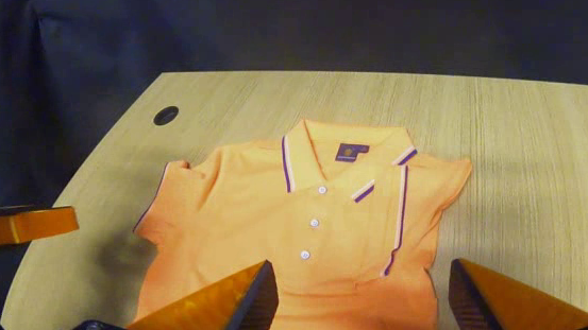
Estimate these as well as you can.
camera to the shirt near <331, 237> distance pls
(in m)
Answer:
0.339 metres from the camera.
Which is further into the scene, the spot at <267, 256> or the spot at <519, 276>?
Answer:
The more distant is the spot at <267, 256>.
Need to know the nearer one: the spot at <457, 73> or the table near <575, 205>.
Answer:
It's the table near <575, 205>.
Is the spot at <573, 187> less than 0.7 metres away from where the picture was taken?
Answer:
yes
